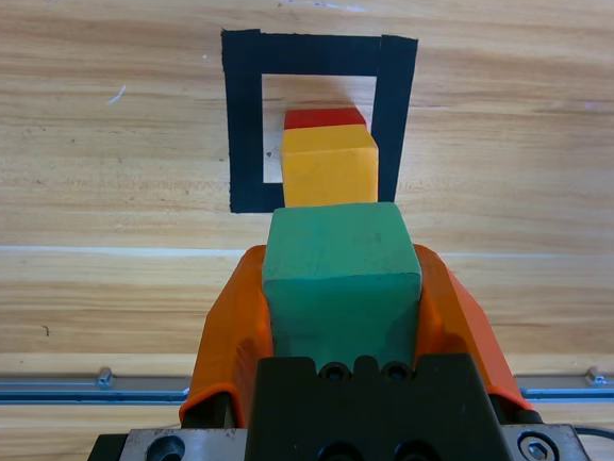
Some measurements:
> What distance is point (558, 456) from the camera at (mm)? No need to be exact. Return JSON.
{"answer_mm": 71}
> how far away is point (148, 332) from the camera in this shot
Give it in mm. No need to be exact. Return JSON.
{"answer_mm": 306}
> Tell me how far into the scene point (504, 50) sits, measured from the camera. Give it in mm. No need to be exact. Return JSON.
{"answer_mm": 224}
> Guess how far point (188, 229) is from the lens. Give it in mm. No need to be exact. Return JSON.
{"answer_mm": 268}
> Of point (457, 402) and point (436, 118), which one is farther from the camera? Return JSON.
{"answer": "point (436, 118)"}
